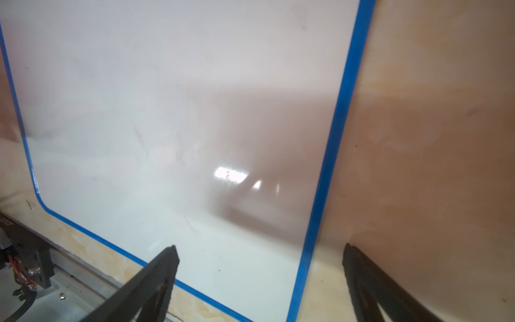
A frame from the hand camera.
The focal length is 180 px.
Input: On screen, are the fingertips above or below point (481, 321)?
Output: Above.
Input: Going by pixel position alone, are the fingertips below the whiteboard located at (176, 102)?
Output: Yes.
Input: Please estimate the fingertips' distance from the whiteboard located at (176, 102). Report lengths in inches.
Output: Approximately 4.0 in.
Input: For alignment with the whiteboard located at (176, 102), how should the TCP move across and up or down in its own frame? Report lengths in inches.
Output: Left: 2.1 in / up: 2.6 in.
